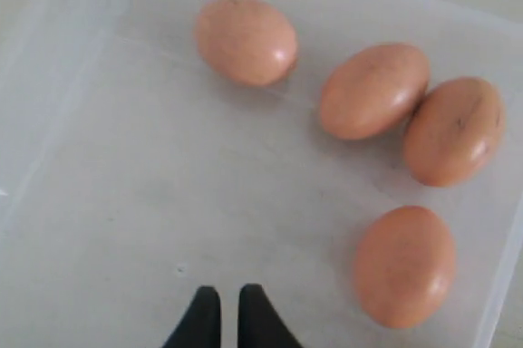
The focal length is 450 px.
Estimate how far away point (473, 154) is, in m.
0.197
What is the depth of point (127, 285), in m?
0.243
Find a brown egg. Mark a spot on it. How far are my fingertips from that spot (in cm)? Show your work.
Where the fingertips would meet: at (229, 318), depth ≈ 12.0 cm
Brown egg: at (405, 260), depth ≈ 19.3 cm
Ahead = object depth − fingertip depth = 19.3 − 12.0 = 7.3 cm
Right of the fingertips ≈ 7.5 cm
Down from the fingertips ≈ -0.6 cm
Straight-line distance = √(ahead² + right² + down²) = √(7.3² + 7.5² + (-0.6)²) = 10.5 cm
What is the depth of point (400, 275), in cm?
19.5
